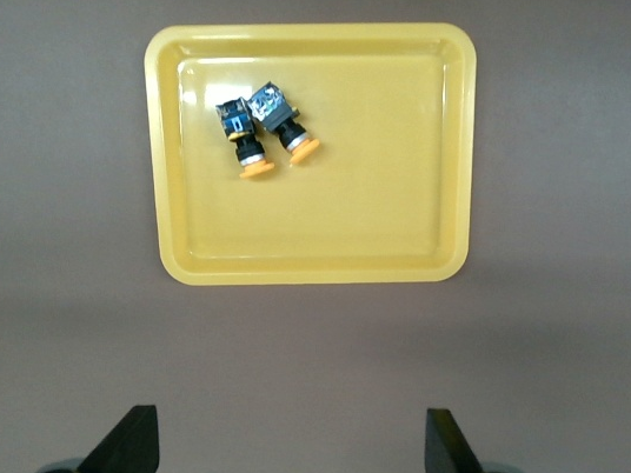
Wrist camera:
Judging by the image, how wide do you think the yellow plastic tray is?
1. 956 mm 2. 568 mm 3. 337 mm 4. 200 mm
3. 337 mm
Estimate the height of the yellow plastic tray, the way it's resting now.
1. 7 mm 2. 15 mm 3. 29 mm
3. 29 mm
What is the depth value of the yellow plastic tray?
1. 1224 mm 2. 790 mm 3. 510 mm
3. 510 mm
